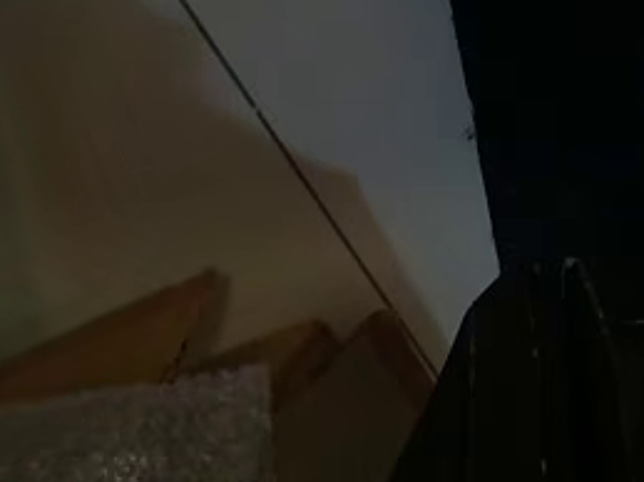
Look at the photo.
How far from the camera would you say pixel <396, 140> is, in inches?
Maybe 26.4 inches.
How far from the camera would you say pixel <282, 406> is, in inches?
Maybe 21.8 inches.
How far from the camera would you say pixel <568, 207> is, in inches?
Maybe 25.6 inches.
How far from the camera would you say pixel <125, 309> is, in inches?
Maybe 29.2 inches.
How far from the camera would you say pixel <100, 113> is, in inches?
Maybe 28.2 inches.
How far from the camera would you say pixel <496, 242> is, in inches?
Maybe 26.7 inches.
